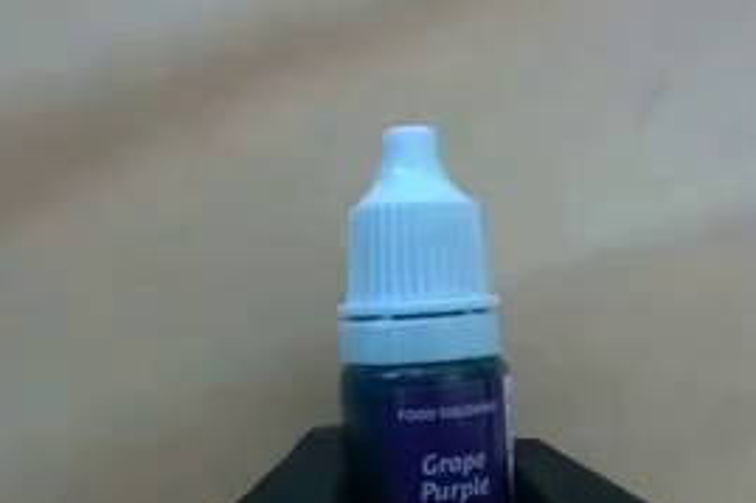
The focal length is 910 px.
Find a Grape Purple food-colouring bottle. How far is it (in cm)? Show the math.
Location: (428, 439)
Opposite edges: (344, 361), (498, 354)
Apparent span = sqrt((498 - 344)^2 + (361 - 354)^2) = 154 px
Real span: about 1.6 cm
Distance = focal length * real span / apparent span = 910 * 1.6 / 154 = 9.5 cm
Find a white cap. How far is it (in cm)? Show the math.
Location: (422, 304)
Opposite edges: (347, 245), (484, 245)
Apparent span = 484 - 347 = 137 px
Real span: about 1.5 cm
Distance = focal length * real span / apparent span = 910 * 1.5 / 137 = 10.0 cm
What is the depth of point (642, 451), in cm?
11.7
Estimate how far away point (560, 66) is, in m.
0.12
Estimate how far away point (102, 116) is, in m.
0.13
